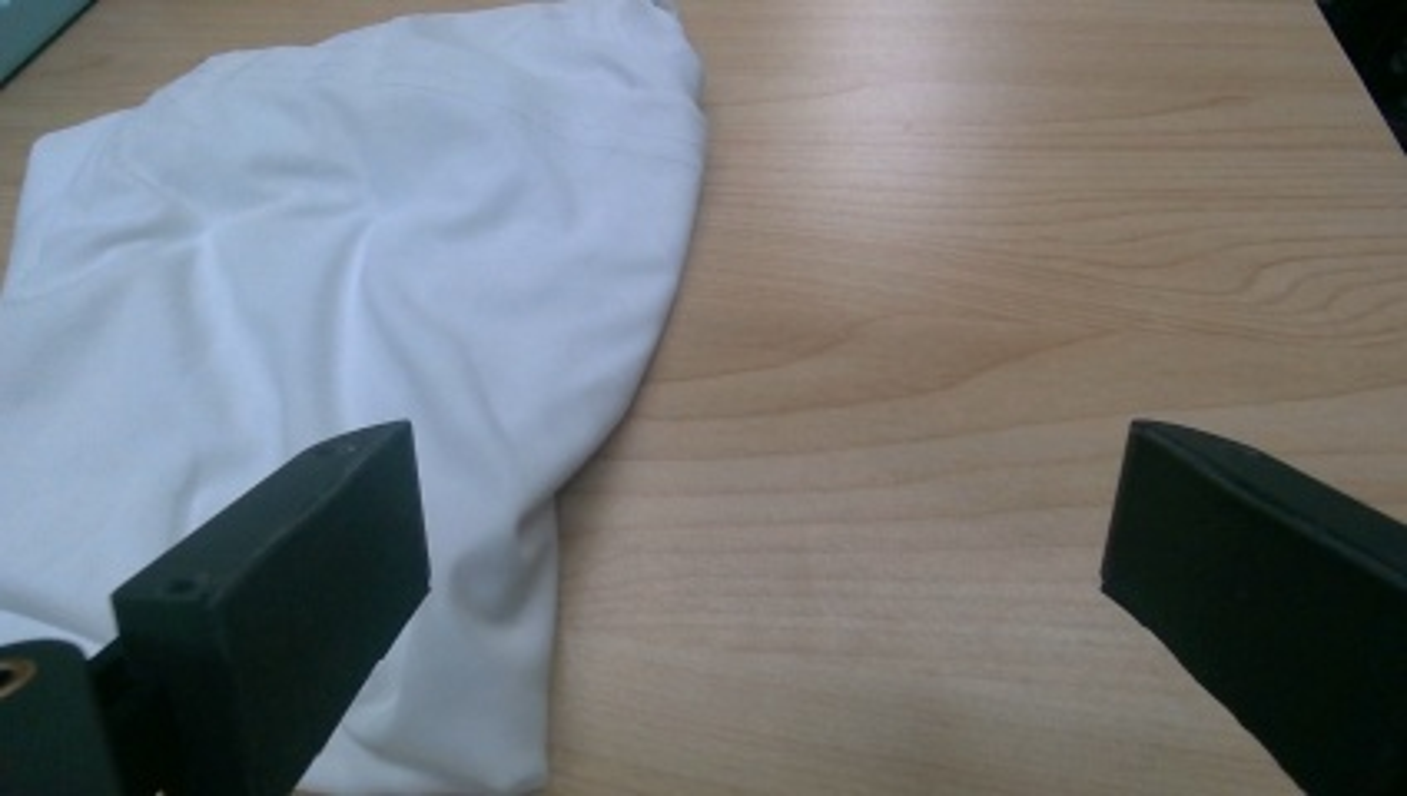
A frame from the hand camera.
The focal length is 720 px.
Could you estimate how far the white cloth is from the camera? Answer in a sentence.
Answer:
The white cloth is at a depth of 18.1 cm.
